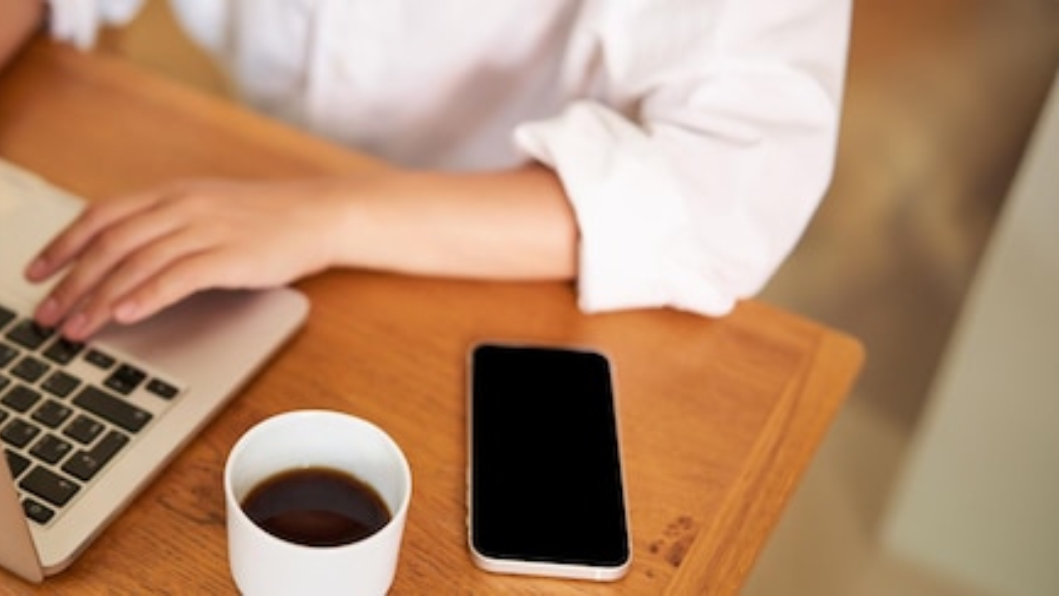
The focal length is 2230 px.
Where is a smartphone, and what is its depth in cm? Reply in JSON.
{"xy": [545, 464], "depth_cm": 109.1}
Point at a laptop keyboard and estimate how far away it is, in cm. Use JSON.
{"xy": [55, 401], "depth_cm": 110.1}
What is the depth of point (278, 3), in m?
1.459
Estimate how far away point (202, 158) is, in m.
1.280
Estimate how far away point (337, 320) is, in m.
1.179
